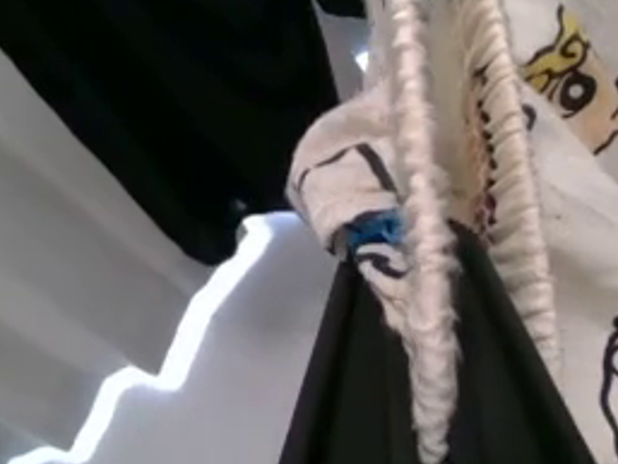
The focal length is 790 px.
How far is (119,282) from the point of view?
49.99 inches

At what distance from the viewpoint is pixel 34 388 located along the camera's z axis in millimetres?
1261

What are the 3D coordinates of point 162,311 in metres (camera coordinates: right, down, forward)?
(-0.252, 0.136, 1.340)

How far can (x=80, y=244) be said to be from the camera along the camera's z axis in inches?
47.64

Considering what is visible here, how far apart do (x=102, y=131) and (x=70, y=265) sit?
0.531 meters

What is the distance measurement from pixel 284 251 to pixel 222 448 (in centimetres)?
35.3

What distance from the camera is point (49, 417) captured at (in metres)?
1.289

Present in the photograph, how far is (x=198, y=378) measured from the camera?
1295mm

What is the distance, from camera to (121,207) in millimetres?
1236

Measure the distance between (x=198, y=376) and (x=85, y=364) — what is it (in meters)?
0.185

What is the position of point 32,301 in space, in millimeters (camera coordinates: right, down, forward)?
(-418, 106, 1188)

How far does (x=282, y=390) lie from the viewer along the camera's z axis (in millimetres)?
1215

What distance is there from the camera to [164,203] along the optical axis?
79.2 centimetres

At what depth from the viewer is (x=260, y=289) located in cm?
133.8

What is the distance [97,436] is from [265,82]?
33.37 inches

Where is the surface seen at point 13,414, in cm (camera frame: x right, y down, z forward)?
(-47.5, 29.3, 125.4)
